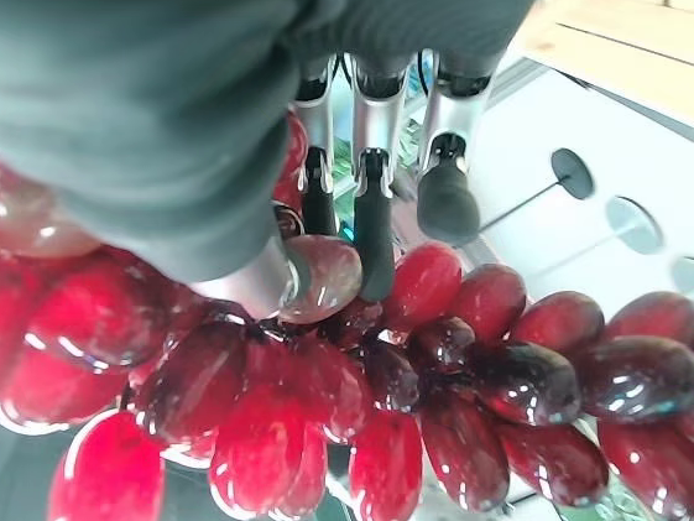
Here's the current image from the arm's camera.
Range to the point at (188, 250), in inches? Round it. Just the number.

3

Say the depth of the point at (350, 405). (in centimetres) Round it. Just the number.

11

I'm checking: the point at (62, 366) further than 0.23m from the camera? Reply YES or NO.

NO

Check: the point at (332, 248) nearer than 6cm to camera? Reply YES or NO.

NO

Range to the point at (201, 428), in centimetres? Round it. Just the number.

10

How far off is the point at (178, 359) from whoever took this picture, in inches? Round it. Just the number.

4

